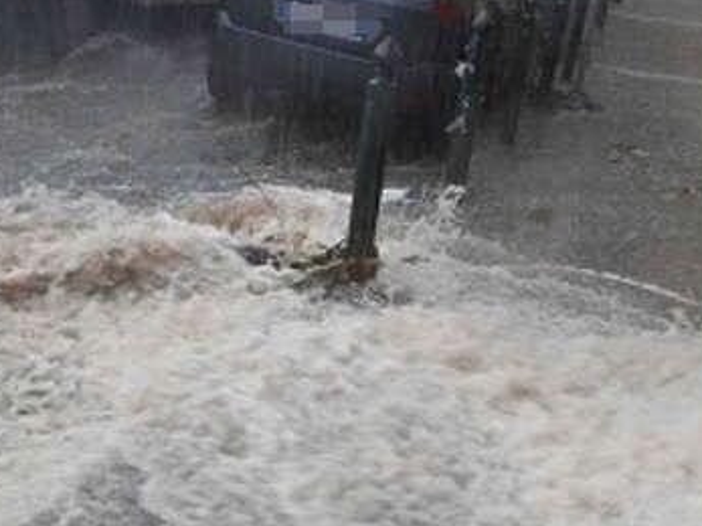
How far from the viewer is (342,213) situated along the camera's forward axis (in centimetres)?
630

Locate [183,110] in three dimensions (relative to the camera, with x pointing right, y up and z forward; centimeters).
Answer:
(-124, 114, 866)

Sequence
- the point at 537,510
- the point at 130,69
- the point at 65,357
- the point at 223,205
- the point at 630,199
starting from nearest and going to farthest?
the point at 537,510, the point at 65,357, the point at 223,205, the point at 630,199, the point at 130,69

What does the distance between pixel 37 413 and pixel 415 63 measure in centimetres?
441

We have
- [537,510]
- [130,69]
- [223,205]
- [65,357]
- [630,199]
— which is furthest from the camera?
[130,69]

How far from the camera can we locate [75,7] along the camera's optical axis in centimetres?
1019

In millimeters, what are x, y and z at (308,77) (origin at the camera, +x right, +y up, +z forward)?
(-288, 1265, 7913)

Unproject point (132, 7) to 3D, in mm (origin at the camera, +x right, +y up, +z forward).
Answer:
(-2055, 2415, 10986)

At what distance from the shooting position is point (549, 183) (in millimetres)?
7714

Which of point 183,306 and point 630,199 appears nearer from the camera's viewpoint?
point 183,306

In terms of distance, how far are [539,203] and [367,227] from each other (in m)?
2.16

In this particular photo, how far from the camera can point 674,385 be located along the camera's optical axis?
4541 millimetres

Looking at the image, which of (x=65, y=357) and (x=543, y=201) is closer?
(x=65, y=357)

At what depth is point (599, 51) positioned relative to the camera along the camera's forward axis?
14537 mm

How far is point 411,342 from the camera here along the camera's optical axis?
4.72 m

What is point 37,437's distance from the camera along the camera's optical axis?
3.77 m

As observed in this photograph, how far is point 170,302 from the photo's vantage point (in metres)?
4.91

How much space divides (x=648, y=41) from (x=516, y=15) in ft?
25.9

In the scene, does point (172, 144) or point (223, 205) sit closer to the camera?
point (223, 205)

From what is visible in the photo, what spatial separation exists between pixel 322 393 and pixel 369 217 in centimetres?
130

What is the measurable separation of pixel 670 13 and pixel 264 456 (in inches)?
737

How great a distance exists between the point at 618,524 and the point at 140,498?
4.73 feet

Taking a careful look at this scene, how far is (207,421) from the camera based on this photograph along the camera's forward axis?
3.93 metres
